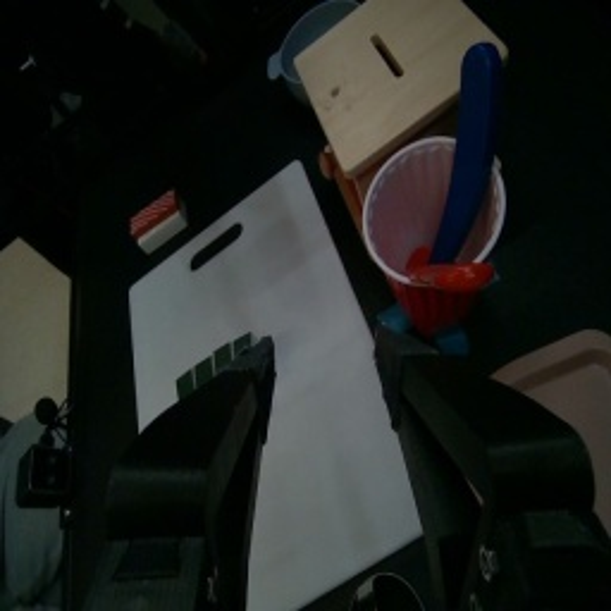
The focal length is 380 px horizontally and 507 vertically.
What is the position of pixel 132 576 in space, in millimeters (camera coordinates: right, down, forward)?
(-31, 37, 66)

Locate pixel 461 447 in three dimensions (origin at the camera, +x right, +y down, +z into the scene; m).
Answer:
(0.034, 0.023, 0.081)

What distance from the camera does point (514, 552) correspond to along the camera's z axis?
66 millimetres

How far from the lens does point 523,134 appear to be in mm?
383

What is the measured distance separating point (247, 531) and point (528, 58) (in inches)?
19.13

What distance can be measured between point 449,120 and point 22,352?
0.63 meters

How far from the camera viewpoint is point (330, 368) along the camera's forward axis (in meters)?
0.36

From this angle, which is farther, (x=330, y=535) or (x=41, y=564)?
(x=41, y=564)

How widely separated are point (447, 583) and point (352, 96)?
304 millimetres

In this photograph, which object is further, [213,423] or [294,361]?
[294,361]

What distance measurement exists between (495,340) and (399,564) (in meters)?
0.16

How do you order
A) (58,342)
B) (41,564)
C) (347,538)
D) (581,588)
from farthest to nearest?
(58,342) > (41,564) > (347,538) > (581,588)

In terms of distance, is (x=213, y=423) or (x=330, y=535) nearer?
(x=213, y=423)

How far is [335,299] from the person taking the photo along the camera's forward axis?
0.38 metres

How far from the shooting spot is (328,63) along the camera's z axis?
1.187 feet

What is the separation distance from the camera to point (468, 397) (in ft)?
0.29

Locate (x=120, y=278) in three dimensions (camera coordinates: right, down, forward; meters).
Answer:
(-0.263, -0.027, 0.525)

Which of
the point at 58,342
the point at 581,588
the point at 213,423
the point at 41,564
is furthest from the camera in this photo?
the point at 58,342

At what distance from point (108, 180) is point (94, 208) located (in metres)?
0.05

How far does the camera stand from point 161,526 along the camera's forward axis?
7.0 cm

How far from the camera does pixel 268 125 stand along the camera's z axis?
1.760ft

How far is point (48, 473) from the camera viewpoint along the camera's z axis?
405 millimetres

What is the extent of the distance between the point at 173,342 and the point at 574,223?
0.42 meters
